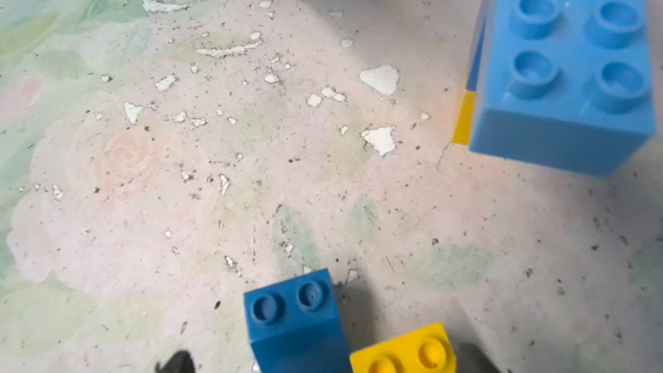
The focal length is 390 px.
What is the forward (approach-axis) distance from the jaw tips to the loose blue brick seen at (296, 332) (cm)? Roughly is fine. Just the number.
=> 3
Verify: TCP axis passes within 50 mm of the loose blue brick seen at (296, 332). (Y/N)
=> Y
